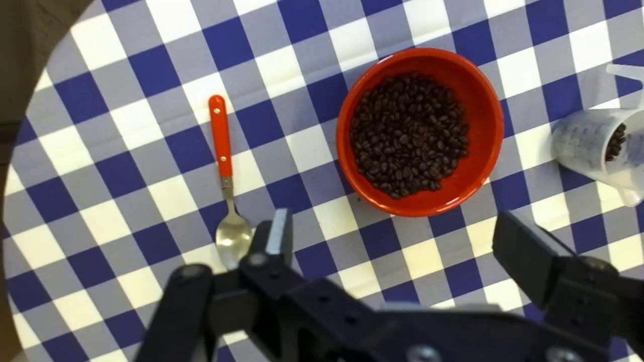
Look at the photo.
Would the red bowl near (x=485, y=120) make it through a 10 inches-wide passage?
Yep.
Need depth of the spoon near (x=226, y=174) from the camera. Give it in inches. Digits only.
15.9
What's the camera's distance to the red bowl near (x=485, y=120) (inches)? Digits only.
14.5
